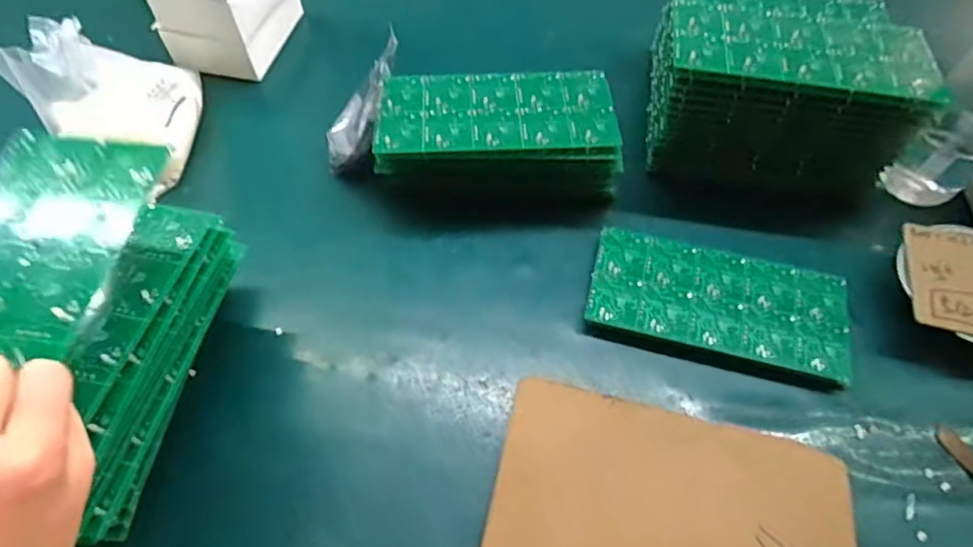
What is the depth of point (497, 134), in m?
0.555
